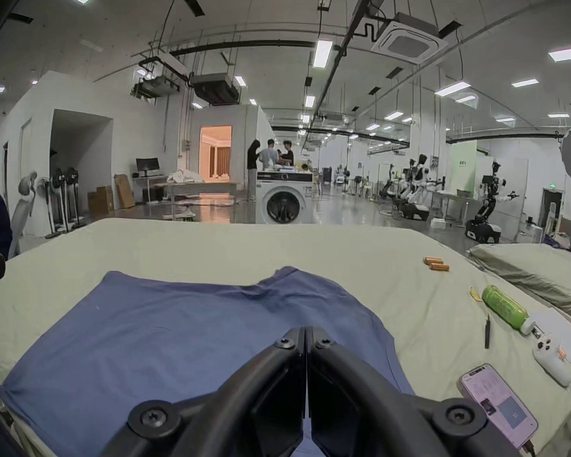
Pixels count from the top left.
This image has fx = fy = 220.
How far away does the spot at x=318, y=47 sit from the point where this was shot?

That's 323.0 centimeters.

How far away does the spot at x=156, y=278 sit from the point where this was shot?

That's 52.1 centimeters.

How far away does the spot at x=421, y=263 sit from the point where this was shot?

That's 65.5 centimeters.

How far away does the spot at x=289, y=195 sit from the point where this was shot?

That's 227.3 centimeters.

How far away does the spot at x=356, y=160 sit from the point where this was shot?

That's 753.0 centimeters.

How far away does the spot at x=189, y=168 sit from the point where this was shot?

That's 691.4 centimeters.

